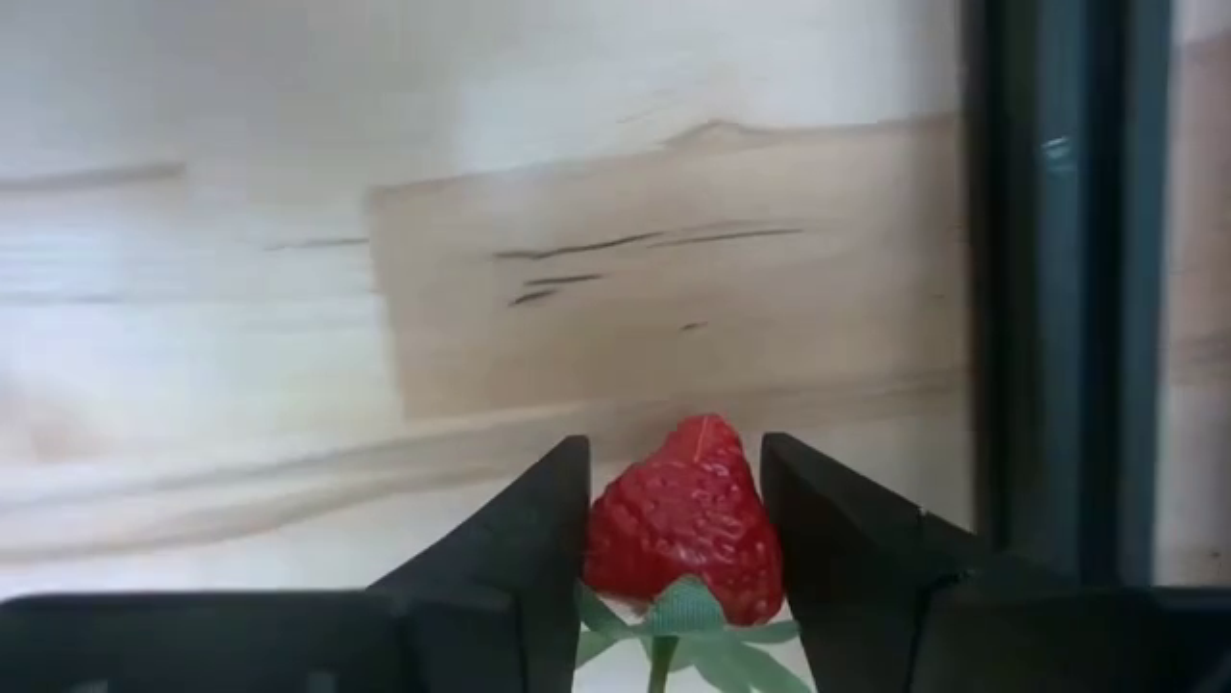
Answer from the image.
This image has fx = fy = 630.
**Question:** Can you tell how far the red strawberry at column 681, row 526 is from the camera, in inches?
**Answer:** 3.4

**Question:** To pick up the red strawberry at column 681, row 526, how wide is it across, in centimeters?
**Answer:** 2.5

